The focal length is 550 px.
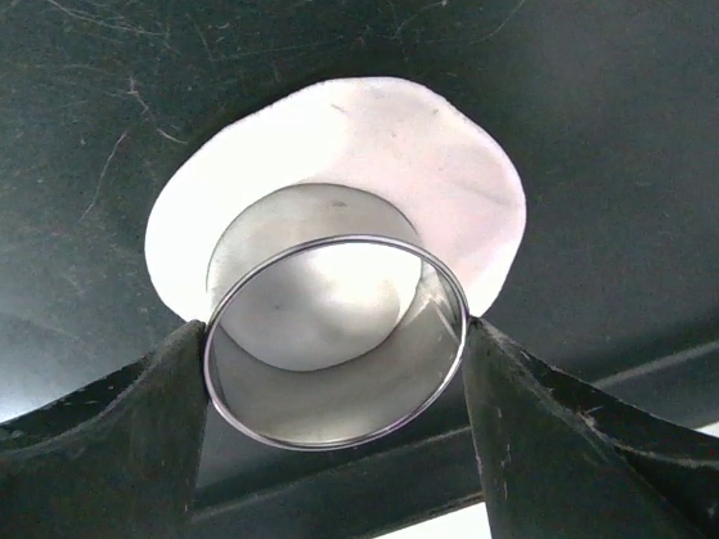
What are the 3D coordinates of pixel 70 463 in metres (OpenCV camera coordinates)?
(-0.036, 0.024, 0.066)

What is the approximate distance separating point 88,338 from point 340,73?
105mm

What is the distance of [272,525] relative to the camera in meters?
0.212

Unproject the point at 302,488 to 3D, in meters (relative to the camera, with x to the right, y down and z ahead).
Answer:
(-0.023, 0.087, 0.219)

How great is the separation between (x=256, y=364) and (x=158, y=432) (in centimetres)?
6.4

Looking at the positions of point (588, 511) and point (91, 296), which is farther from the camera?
point (91, 296)

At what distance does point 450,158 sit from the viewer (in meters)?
0.150

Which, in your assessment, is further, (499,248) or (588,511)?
(499,248)

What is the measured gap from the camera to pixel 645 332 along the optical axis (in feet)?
0.725

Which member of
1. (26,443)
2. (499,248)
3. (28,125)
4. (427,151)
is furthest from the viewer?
(499,248)

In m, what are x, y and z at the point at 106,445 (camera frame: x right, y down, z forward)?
(-0.036, 0.025, 0.076)

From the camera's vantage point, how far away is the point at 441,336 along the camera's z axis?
0.151m

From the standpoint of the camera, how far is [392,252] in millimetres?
156

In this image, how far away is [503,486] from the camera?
110 mm

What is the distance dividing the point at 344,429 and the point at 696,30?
148 millimetres

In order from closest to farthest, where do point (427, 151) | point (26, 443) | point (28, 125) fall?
point (26, 443) → point (28, 125) → point (427, 151)

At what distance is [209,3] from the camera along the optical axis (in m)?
0.122

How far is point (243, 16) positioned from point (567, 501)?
0.382 feet

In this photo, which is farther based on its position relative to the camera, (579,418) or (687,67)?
(687,67)

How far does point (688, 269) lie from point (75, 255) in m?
0.208

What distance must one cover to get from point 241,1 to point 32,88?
0.051m

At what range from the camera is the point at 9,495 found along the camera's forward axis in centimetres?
5.4

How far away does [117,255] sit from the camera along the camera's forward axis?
149 millimetres
